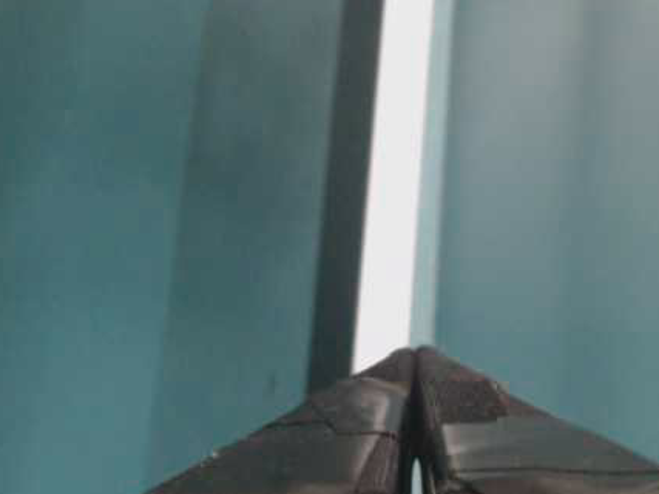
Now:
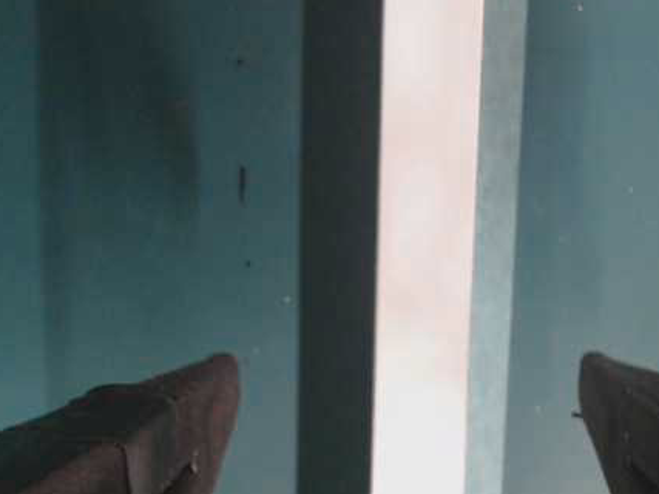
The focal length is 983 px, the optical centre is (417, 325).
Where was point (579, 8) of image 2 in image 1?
[465, 268]
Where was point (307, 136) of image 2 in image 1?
[312, 325]
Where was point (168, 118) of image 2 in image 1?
[234, 311]
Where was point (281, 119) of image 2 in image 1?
[298, 315]
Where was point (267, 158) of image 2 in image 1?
[288, 336]
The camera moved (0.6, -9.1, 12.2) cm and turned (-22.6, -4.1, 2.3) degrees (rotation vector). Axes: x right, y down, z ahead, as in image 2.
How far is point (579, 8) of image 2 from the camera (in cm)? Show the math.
In image 1: (465, 268)
Lens distortion: small
Corrected for the turn = (465, 268) rotated by (22.6, 4.1, -2.3) degrees = (535, -158)
Disparity in y = -158 − 8 = -166 px
Pixels from centre = -158 − 325 = -483 px
Depth = (focal length × move down − pixels from centre × move ahead) ÷ disparity = (983 × (-9.1) − (-483) × 12.2) ÷ (-166) = (-8945.3 − (-5892.6)) ÷ (-166) = -3052.7 ÷ (-166) = 18.4 cm
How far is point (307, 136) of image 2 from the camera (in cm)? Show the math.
In image 1: (312, 325)
Lens distortion: small
Corrected for the turn = (312, 325) rotated by (22.6, 4.1, -2.3) degrees = (370, -80)
Disparity in y = -80 − 136 = -216 px
Pixels from centre = -80 − 325 = -405 px
Depth = (focal length × move down − pixels from centre × move ahead) ÷ disparity = (983 × (-9.1) − (-405) × 12.2) ÷ (-216) = (-8945.3 − (-4941)) ÷ (-216) = -4004.3 ÷ (-216) = 18.5 cm
